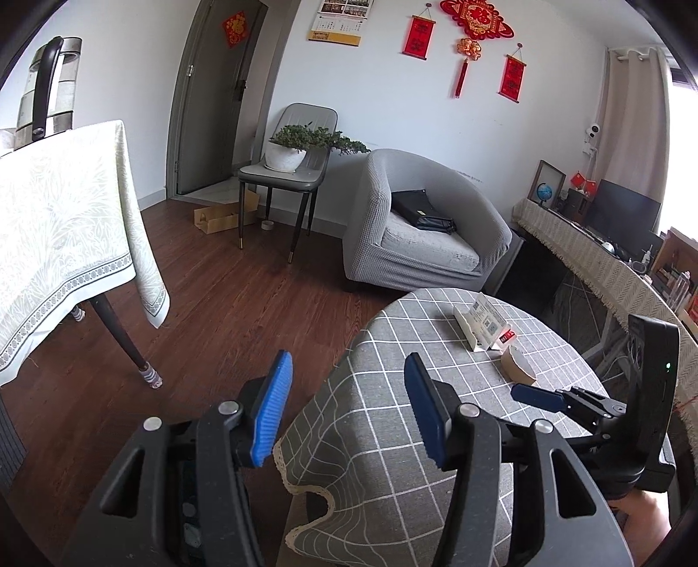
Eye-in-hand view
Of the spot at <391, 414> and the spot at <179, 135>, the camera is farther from the spot at <179, 135>.
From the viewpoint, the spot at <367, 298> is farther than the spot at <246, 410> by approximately 1.2 m.
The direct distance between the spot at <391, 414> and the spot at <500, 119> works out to 1.8 m.
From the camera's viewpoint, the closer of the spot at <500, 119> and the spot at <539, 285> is the spot at <500, 119>.
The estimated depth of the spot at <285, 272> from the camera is 1.3 m.
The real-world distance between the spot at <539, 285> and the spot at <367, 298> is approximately 1.2 m.
